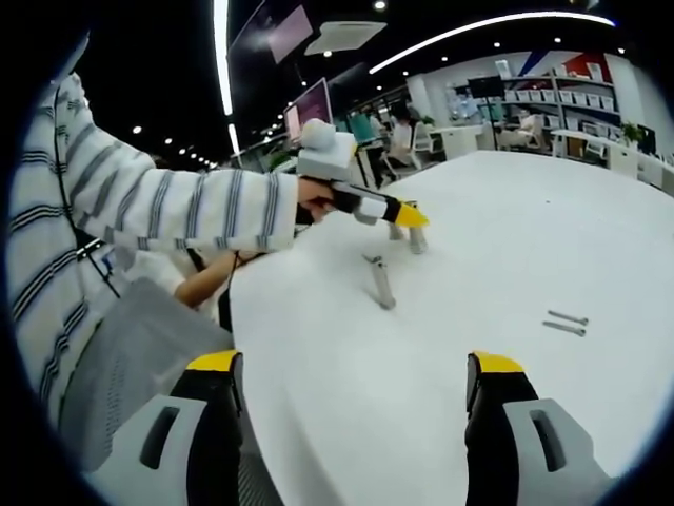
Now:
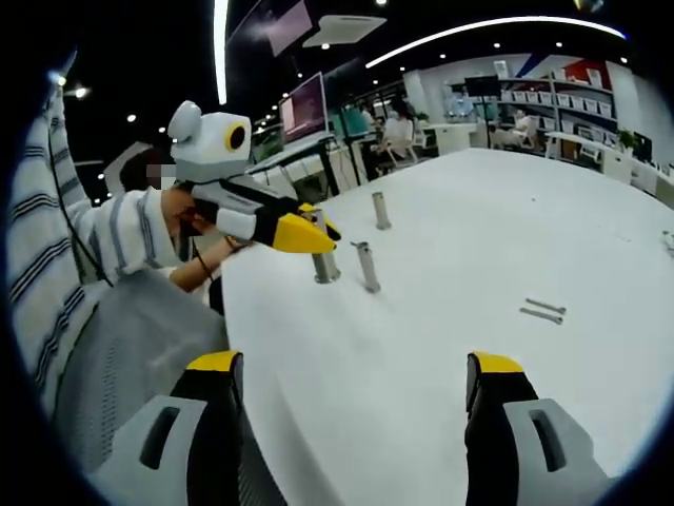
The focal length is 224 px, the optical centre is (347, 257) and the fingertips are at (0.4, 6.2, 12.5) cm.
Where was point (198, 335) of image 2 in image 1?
[205, 349]
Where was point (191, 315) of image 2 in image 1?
[197, 329]
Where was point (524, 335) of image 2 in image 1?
[546, 350]
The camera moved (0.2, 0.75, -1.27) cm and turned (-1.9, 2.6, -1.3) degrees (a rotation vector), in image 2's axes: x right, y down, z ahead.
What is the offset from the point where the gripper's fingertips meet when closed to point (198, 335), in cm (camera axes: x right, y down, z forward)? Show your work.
Match in image 1: (205, 349)
Lens distortion: too large to triangulate
Depth by eye ≈ 23.0 cm
Right of the camera ≈ -19.4 cm
Down from the camera ≈ 10.2 cm
Offset = (right, down, depth) − fingertips = (-19.4, 10.2, 23.0) − (0.4, 6.2, 12.5) = (-19.8, 4.0, 10.5) cm
Between the fingers? no
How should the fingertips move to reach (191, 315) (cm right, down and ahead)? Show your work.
Match in image 1: (197, 329)
Lens distortion: too large to triangulate
Depth by eye ≈ 24.4 cm
Right of the camera ≈ -21.5 cm
Down from the camera ≈ 8.0 cm
Offset = (right, down, depth) − fingertips = (-21.5, 8.0, 24.4) − (0.4, 6.2, 12.5) = (-21.9, 1.8, 11.9) cm
Between the fingers? no
